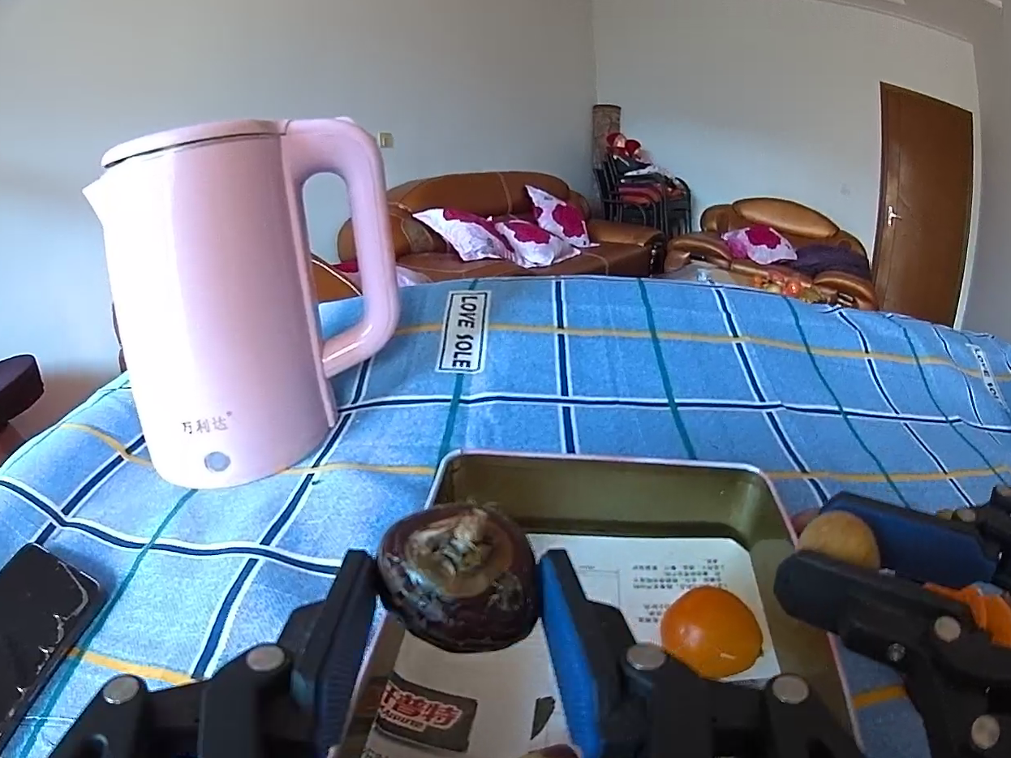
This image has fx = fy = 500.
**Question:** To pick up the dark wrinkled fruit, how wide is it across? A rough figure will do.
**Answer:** 4 cm

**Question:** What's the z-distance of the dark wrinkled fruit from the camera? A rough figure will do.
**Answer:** 10 cm

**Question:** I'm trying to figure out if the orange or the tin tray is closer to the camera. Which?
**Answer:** the orange

